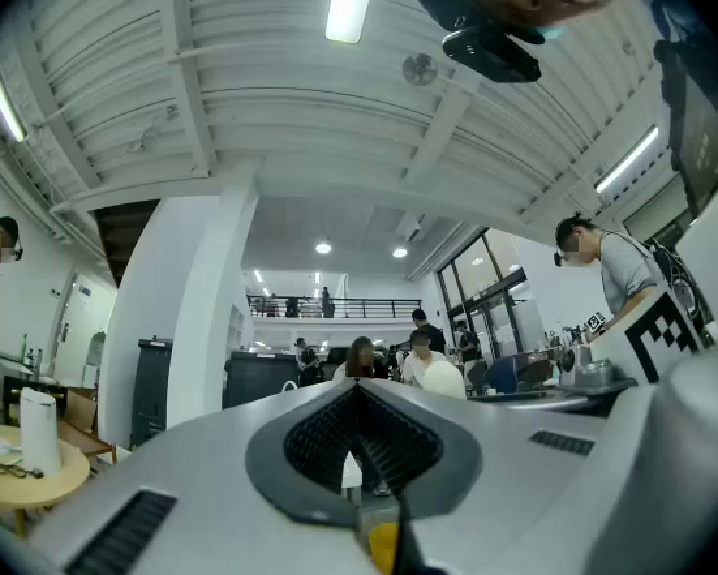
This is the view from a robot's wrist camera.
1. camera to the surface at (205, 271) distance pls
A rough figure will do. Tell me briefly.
The distance between the lens and the surface at (205, 271) is 93cm.
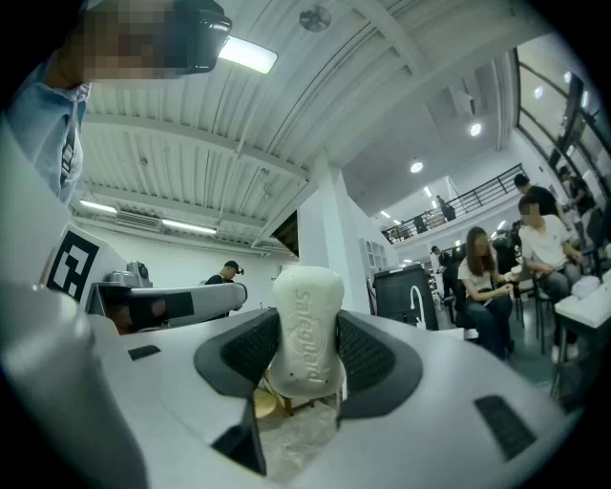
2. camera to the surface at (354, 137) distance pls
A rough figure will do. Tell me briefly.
The distance between the lens and the surface at (354, 137) is 126cm.
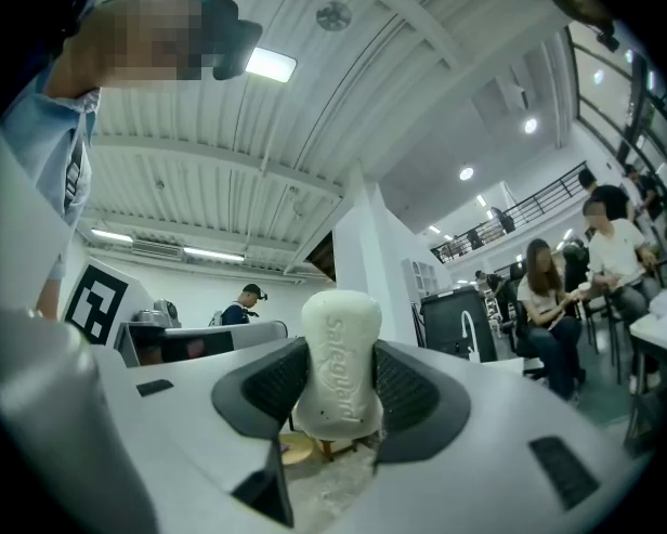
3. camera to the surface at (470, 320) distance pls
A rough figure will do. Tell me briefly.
The distance between the lens and the surface at (470, 320) is 75cm.
